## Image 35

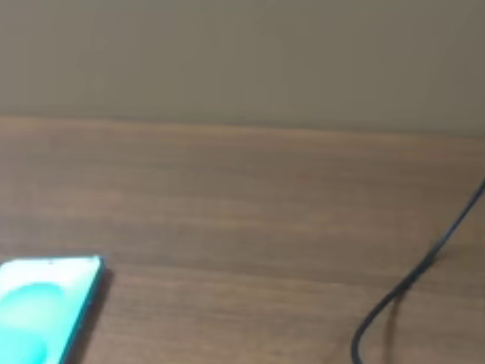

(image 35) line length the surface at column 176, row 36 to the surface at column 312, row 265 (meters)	0.287
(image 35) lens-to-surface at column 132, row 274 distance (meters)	0.457
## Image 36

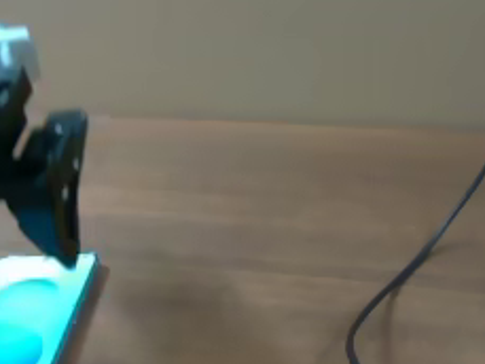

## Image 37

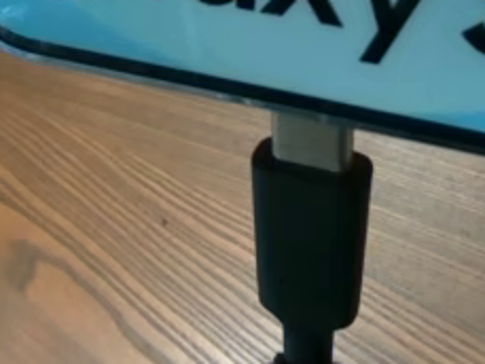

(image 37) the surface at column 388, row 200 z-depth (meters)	0.373
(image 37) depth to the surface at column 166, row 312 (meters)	0.482
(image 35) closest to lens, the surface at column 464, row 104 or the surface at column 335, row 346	surface at column 335, row 346
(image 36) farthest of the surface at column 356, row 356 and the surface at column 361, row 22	surface at column 361, row 22
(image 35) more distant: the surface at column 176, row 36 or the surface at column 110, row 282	surface at column 176, row 36
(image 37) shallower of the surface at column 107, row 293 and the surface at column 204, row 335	surface at column 204, row 335
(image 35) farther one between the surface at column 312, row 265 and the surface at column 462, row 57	surface at column 462, row 57
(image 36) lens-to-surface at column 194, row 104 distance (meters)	0.665
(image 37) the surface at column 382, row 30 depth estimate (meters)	0.052
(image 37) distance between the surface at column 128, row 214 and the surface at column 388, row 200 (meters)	0.218
